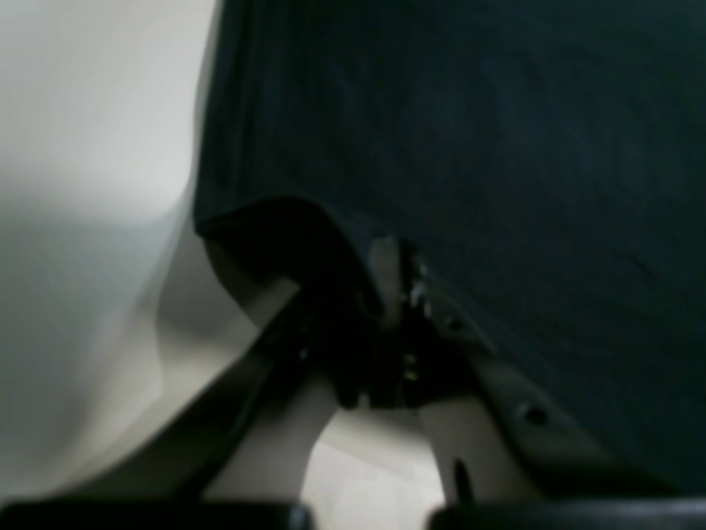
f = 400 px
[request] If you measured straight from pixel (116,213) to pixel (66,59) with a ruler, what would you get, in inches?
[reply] 3.1
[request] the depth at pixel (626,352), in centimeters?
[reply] 16.8
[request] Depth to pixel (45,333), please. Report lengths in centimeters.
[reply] 15.8
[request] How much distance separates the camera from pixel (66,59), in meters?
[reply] 0.189
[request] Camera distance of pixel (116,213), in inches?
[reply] 6.9
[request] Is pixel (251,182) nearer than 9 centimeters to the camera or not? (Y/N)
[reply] N
